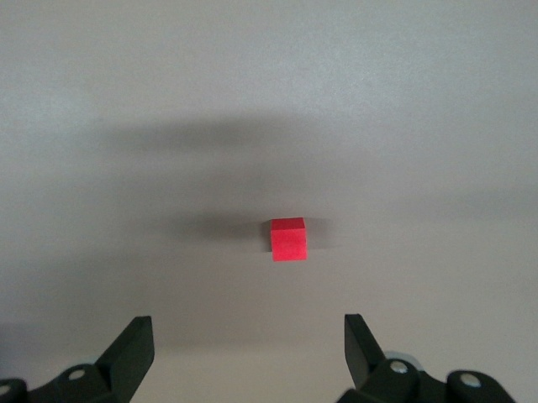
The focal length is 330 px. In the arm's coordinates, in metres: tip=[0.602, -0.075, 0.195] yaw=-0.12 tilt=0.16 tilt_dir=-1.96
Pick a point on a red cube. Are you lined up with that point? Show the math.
Red cube: pixel (288, 231)
Spot straight below the gripper: (267, 208)
Error right in the image ≈ 0.023 m
Error up in the image ≈ -0.014 m
Image right, in the arm's axes = (cos(yaw), sin(yaw)) = (cos(-0.12), sin(-0.12)) = (0.993, -0.120)
Image up, in the arm's axes = (-sin(yaw), cos(yaw)) = (0.120, 0.993)
Move = error right × image right + error up × image up = 0.023 × (0.993, -0.120) + (-0.014) × (0.120, 0.993) = (0.021, -0.017) m
Goal = tip + move = (0.602, -0.075) + (0.021, -0.017) = (0.623, -0.092) m
Distance to move = √(0.021² + (-0.017)²) = 0.027 m
Lined up (within 0.02 m)? 0.027 ≥ 0.02, so no
